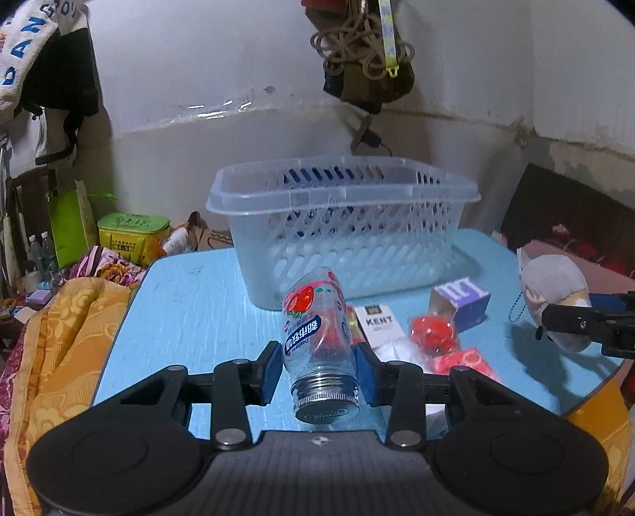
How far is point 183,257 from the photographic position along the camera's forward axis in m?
0.416

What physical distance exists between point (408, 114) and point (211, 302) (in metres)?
1.023

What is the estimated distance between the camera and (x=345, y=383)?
0.118 metres

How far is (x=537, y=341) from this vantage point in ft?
0.826

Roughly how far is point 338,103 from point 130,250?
89.5cm

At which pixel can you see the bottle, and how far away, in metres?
(318, 337), 0.132 metres

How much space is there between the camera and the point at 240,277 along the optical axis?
367mm

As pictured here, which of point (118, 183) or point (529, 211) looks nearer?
point (118, 183)

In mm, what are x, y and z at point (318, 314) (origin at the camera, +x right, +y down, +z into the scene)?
(1, 16, 139)

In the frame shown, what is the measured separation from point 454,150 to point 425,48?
1.457ft

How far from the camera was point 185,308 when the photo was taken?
31.2 centimetres

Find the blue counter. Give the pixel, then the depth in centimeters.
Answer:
[191,301], 32.3 centimeters

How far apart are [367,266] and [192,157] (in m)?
0.911

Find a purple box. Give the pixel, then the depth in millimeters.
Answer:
(462, 303), 249 millimeters

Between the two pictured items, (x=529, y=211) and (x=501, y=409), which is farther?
(x=529, y=211)

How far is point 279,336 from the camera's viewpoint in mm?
277

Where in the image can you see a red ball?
(433, 331)

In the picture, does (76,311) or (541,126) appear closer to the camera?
(76,311)

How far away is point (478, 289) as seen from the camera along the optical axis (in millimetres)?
269

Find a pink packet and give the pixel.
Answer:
(464, 361)

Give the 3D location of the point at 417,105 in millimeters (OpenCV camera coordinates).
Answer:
(381, -670, 936)

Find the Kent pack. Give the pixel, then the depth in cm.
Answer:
(377, 323), 26.5 cm

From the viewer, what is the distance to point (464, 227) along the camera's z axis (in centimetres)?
122.6
